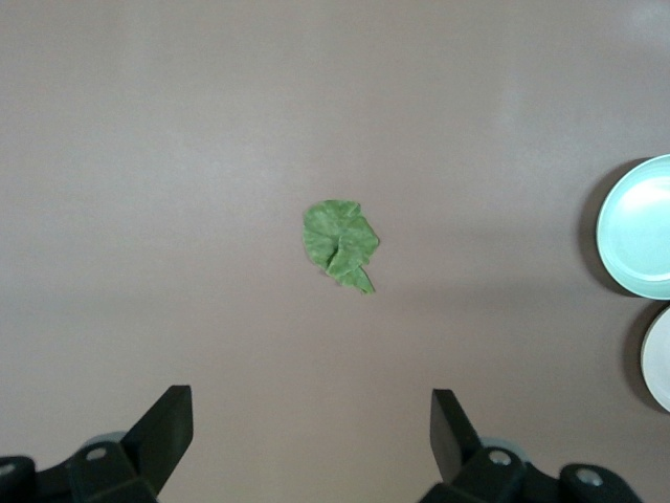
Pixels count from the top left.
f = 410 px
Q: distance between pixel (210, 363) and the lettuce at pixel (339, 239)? It's about 27.1cm.
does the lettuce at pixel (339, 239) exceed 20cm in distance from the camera Yes.
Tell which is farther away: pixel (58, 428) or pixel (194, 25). Pixel (58, 428) is farther.
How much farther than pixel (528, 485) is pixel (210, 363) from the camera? 51.2cm behind.
